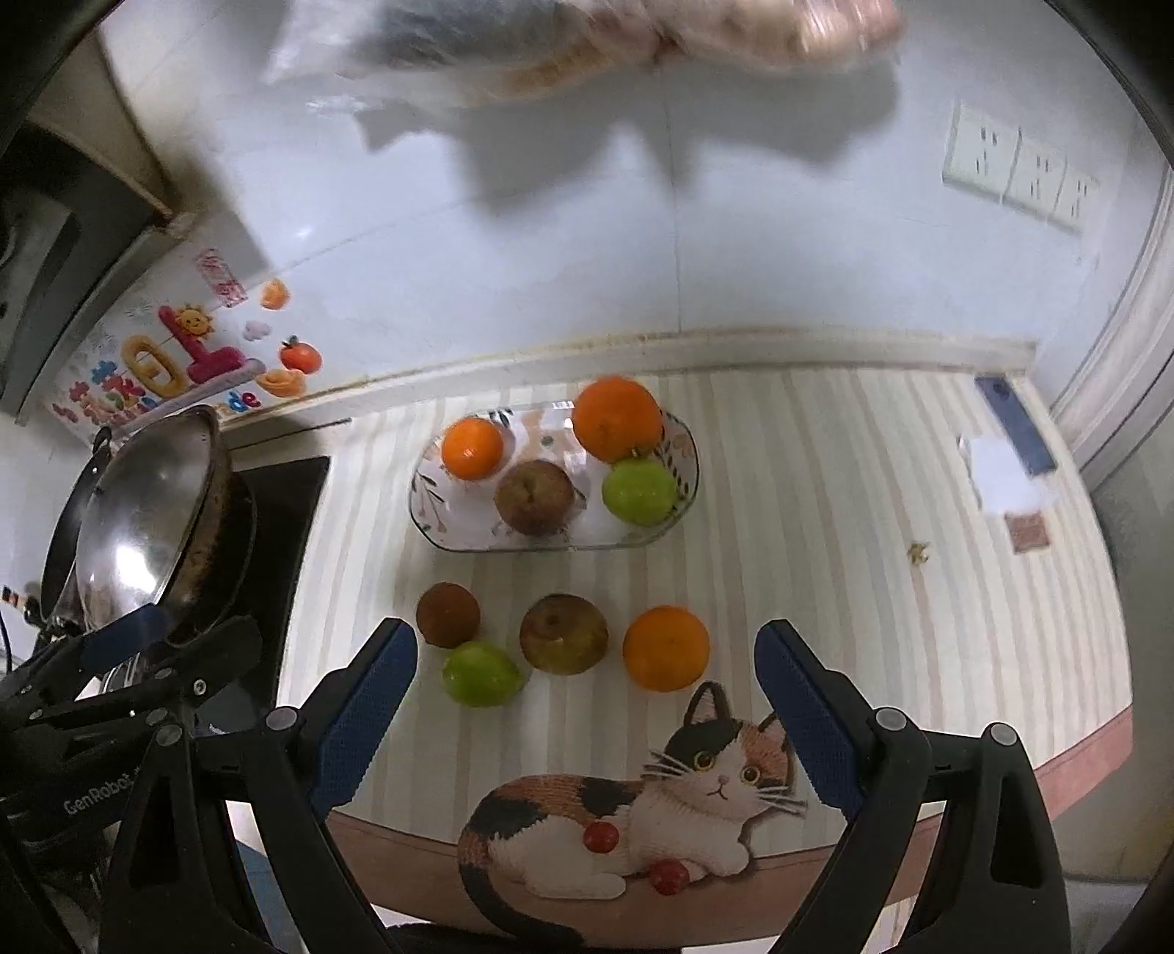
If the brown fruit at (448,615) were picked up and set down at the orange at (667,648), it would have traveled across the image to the right.
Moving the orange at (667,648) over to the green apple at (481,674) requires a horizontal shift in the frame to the left.
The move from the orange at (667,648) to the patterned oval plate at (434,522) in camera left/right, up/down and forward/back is 20.2 centimetres left, 8.2 centimetres up and 11.9 centimetres forward.
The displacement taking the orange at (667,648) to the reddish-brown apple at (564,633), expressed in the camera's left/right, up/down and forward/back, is 7.2 centimetres left, 0.8 centimetres up and 1.2 centimetres forward.
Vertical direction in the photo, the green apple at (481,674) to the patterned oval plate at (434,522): up.
